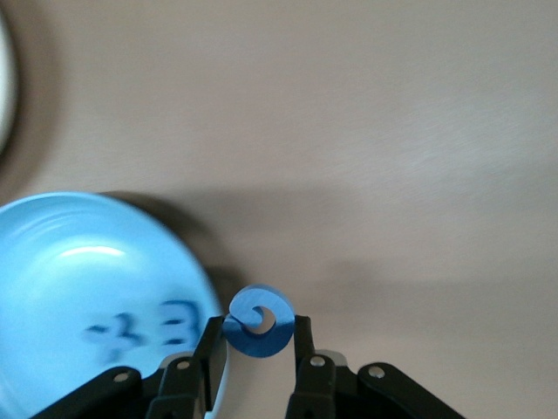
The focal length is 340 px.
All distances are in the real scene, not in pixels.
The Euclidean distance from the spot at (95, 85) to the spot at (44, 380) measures 21.4 cm.
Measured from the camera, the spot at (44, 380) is 24.3 cm away.
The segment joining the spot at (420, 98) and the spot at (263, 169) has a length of 10.6 cm.
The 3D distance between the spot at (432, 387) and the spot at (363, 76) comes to 20.5 cm.
